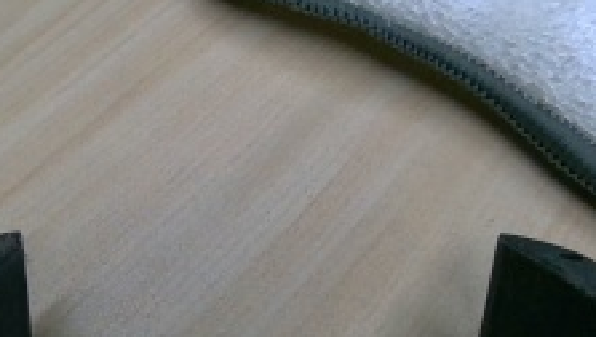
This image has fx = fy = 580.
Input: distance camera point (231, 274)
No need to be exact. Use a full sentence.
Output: Point (231, 274) appears at a camera distance of 4 inches.
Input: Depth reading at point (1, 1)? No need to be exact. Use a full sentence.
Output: Point (1, 1) appears at a camera distance of 6 inches.
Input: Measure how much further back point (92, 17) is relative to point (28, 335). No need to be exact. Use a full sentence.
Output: Subtracting the depth of point (28, 335) from that of point (92, 17) gives 2 inches.
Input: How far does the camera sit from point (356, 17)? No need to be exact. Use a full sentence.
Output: Point (356, 17) is at a depth of 5 inches.
